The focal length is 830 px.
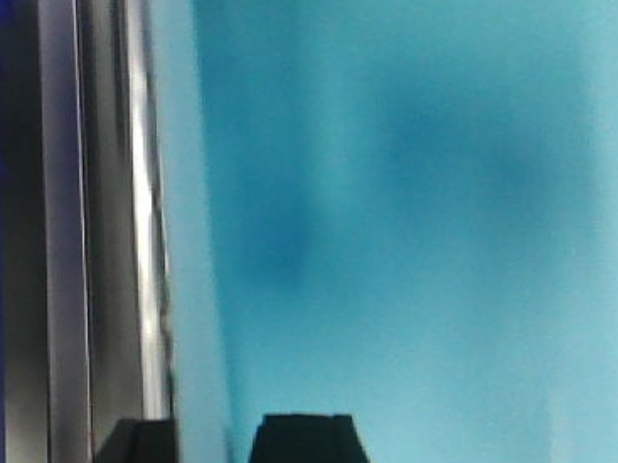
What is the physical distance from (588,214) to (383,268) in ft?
0.159

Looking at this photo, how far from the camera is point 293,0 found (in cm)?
20.8

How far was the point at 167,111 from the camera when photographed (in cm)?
12.5

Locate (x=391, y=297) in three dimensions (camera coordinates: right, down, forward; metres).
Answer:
(0.019, 0.016, 0.199)

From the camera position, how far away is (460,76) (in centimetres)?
20.3

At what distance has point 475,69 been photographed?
8.01 inches

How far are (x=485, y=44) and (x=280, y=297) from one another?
7.8 centimetres

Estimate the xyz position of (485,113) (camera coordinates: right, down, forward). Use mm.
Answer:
(41, -28, 203)

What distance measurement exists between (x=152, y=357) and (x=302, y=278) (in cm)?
7.1

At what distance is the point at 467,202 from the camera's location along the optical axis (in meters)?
0.201

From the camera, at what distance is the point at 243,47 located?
21.1cm

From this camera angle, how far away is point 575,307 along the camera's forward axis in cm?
20.0

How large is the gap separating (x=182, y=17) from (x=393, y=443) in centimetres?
12.1

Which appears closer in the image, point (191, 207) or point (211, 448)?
point (211, 448)

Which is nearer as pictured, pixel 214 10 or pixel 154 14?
pixel 154 14

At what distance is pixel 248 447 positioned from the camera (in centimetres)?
20.2

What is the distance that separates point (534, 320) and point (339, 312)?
0.045 m

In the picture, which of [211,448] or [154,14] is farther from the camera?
[154,14]

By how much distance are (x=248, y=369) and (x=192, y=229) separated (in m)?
0.090

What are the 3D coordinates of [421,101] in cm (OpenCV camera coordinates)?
(2.7, -3.1, 20.2)

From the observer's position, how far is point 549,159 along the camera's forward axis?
0.662 feet

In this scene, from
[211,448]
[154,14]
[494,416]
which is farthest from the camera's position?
[494,416]

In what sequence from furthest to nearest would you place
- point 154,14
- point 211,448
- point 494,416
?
point 494,416 > point 154,14 > point 211,448
